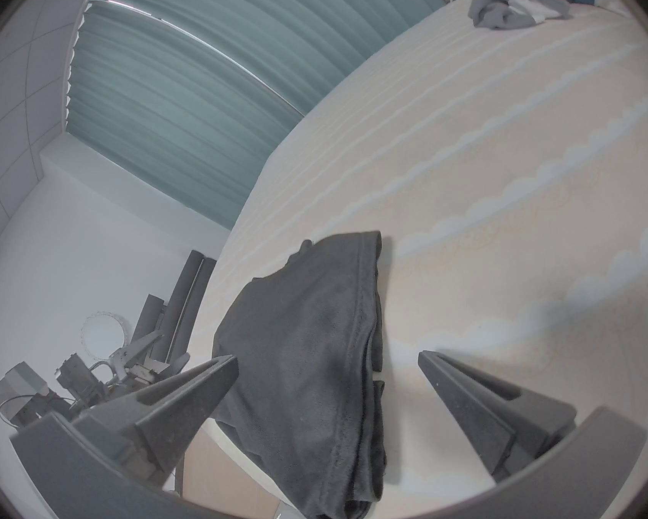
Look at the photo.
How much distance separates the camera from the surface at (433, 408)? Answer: Around 8.0 cm.
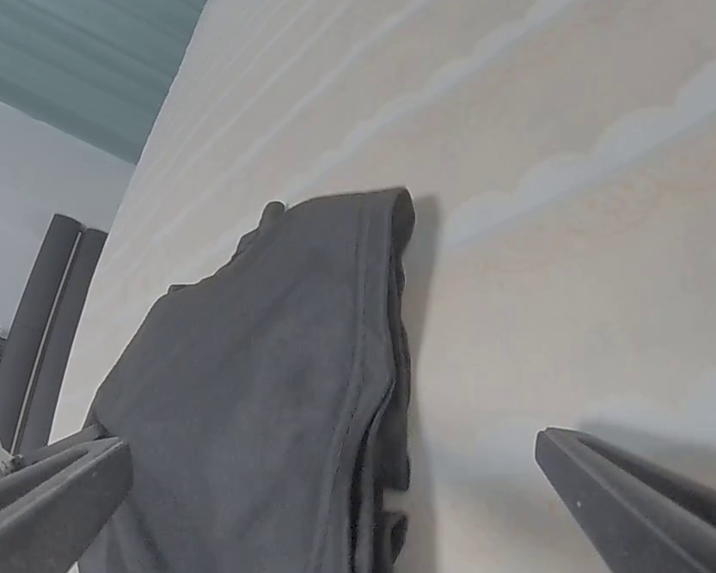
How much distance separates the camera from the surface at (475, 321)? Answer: Around 13.6 cm.
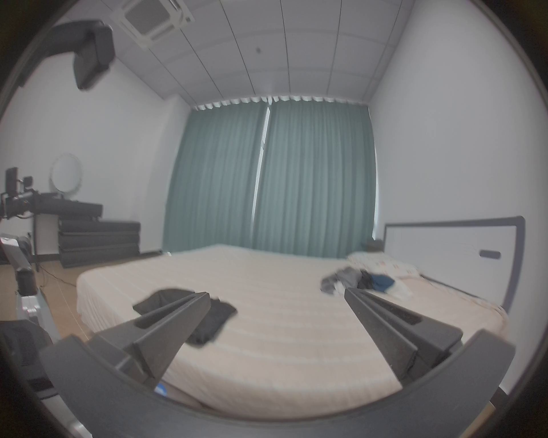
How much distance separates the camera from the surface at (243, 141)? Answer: Around 210.1 cm.
